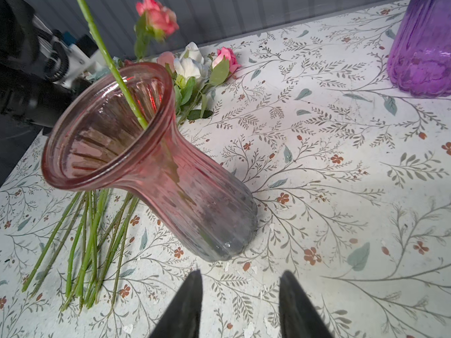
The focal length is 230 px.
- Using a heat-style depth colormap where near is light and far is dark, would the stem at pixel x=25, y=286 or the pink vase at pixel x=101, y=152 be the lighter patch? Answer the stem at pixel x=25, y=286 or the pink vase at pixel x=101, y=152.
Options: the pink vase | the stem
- the pink vase
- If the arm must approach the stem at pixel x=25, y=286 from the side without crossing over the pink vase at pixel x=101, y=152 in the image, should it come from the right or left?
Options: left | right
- left
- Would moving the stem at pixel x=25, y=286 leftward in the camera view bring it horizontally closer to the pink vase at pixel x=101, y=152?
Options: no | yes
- no
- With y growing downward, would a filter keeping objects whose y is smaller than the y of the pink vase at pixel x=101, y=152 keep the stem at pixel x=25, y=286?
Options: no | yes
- no
